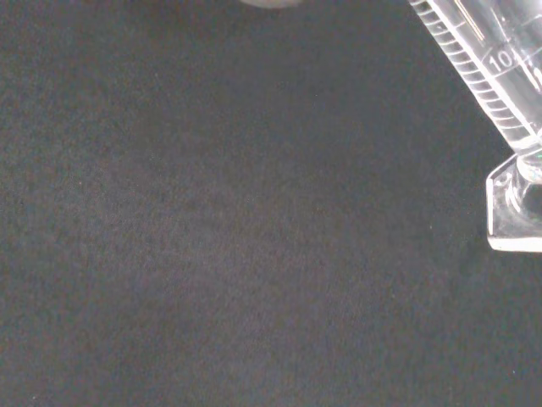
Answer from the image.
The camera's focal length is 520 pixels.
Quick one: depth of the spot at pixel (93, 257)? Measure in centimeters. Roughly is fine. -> Roughly 26 cm from the viewpoint.
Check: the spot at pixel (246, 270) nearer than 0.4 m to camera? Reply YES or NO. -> YES
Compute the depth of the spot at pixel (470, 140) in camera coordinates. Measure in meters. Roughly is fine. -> Close to 0.27 m.
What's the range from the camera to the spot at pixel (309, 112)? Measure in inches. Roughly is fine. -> 10 in or so.
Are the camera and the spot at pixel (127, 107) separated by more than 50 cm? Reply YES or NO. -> NO
